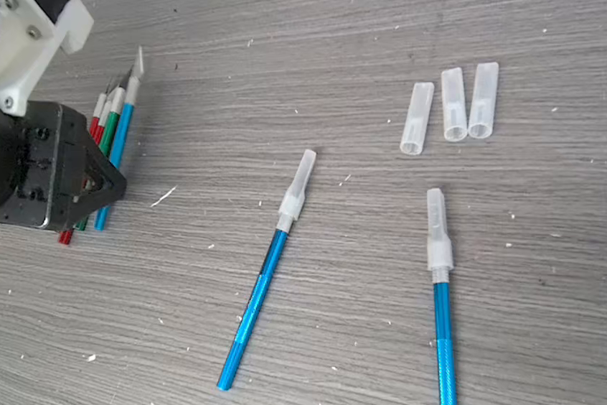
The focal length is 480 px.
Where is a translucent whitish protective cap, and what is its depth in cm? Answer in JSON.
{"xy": [415, 123], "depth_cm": 27.8}
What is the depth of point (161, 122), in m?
0.38
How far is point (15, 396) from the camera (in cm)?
36.6
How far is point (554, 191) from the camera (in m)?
0.24
